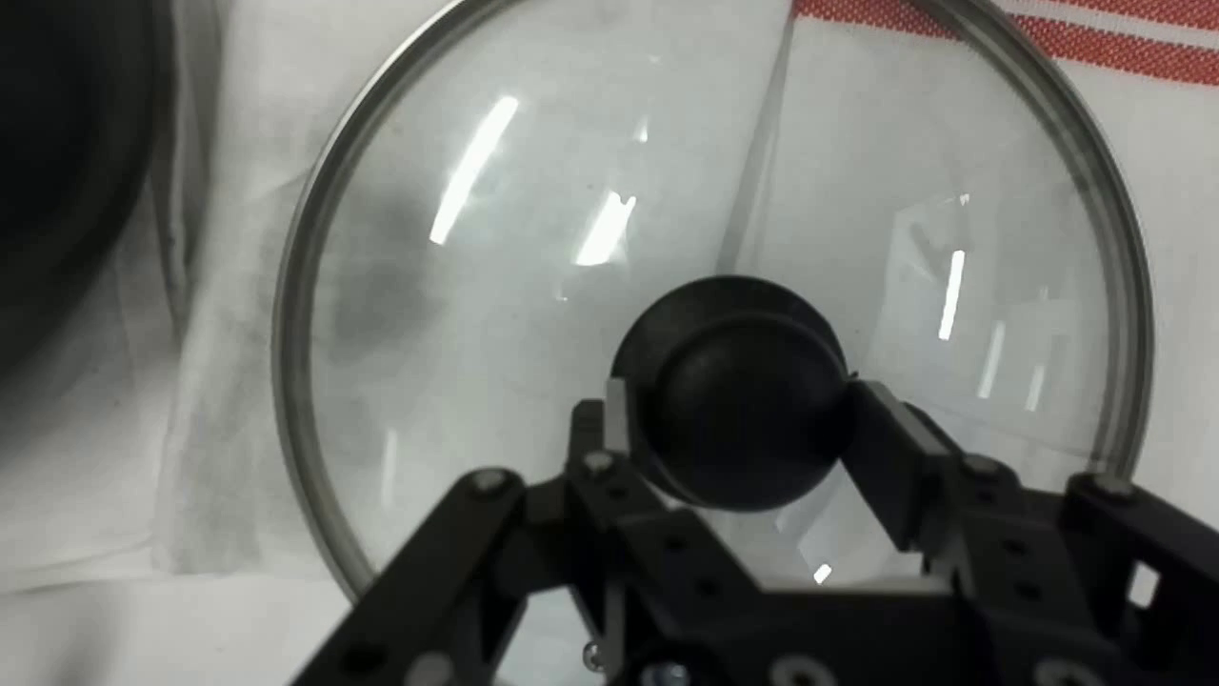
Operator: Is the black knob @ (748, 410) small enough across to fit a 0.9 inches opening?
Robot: No
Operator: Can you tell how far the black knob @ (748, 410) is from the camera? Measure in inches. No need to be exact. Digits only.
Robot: 6
